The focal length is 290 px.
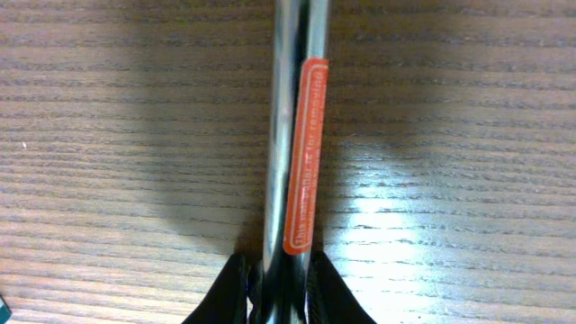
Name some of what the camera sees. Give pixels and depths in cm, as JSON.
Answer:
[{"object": "table", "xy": [468, 135], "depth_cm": 7.6}, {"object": "slim chrome bar", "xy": [290, 107], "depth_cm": 7.0}, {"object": "long orange-red sticker", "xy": [306, 154], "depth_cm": 7.2}]

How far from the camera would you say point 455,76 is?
0.071m

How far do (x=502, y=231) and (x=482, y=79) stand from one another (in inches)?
1.87

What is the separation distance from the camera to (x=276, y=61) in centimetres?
7.0

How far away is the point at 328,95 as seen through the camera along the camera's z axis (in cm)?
7.4

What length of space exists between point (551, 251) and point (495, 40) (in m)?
0.068

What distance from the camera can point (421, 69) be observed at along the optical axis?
0.071m

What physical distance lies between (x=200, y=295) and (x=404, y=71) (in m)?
0.100

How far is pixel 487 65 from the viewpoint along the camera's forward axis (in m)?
0.069

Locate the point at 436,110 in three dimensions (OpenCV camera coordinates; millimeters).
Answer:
(37, -13, 74)

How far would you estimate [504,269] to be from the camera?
9.3 centimetres

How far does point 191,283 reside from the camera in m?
0.105

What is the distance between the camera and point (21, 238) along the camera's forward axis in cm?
10.1

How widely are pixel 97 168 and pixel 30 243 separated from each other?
1.79 inches

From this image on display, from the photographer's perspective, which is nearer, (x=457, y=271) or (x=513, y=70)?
(x=513, y=70)

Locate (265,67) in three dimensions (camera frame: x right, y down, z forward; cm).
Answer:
(-0.6, -2.3, 7.2)
